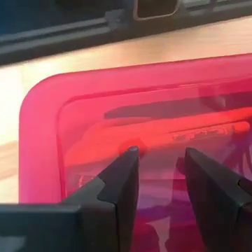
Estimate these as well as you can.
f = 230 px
Operator: How far does the dark pen at x=189, y=104 sit from the spot at x=246, y=70 (mm)? Just the number.
Robot: 42
Operator: How far does the spot at x=220, y=152 sit from the spot at x=66, y=40 (mm)? Just the number.
Robot: 136
Operator: How far does the spot at x=197, y=164 sit from the spot at x=197, y=78 (mm)? Just the number.
Robot: 61
Operator: How far does the spot at x=112, y=103 sit from the spot at x=23, y=39 (mm)? Just the number.
Robot: 97
Operator: Depth of the dark pen at x=189, y=104 from the viewer (mm)? Just the number.
Robot: 138
Operator: Please tell me the depth of the spot at x=220, y=152 as seen from the camera. Measure in mm. Just the number.
Robot: 132
